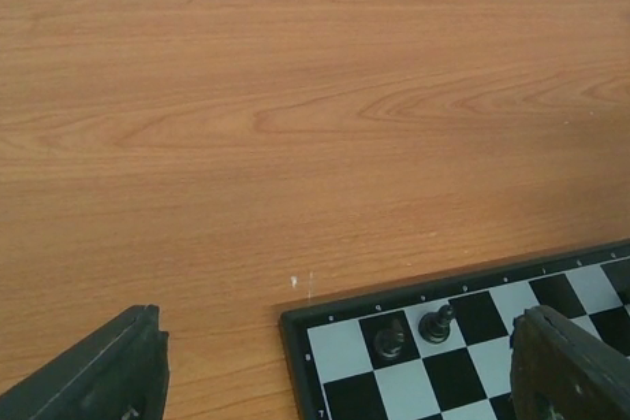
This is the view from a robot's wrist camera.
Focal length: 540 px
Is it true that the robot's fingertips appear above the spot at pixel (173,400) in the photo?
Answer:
Yes
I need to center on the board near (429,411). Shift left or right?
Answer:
Right
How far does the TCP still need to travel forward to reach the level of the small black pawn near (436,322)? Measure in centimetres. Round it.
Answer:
~18 cm
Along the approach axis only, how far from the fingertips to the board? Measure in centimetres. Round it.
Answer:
~14 cm
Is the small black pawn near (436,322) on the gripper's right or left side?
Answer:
Right
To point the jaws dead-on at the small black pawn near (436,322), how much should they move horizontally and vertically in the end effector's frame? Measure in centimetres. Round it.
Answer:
6 cm to the right and 16 cm down
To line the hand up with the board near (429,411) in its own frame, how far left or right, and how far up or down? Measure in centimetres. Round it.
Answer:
5 cm to the right and 20 cm down
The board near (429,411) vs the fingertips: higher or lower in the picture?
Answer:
Lower
